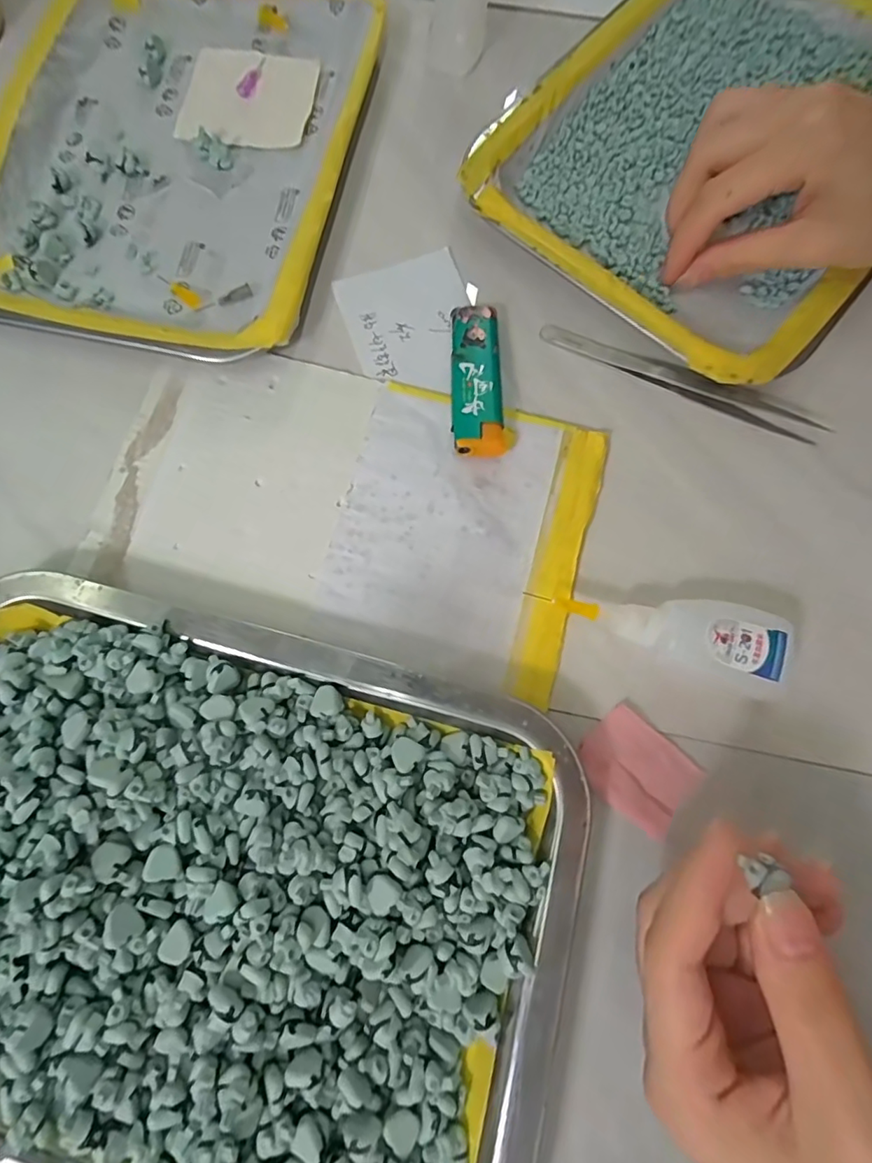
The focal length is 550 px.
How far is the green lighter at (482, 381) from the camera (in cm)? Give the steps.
Edge pixels: (465, 306), (486, 458)
Physical span ~ 7.2 cm
Span in pixels = sqrt((486 - 465)**2 + (458 - 306)**2) = 153 px
Distance = focal length * physical span / span in pixels = 550 * 7.2 / 153 = 25.9 cm
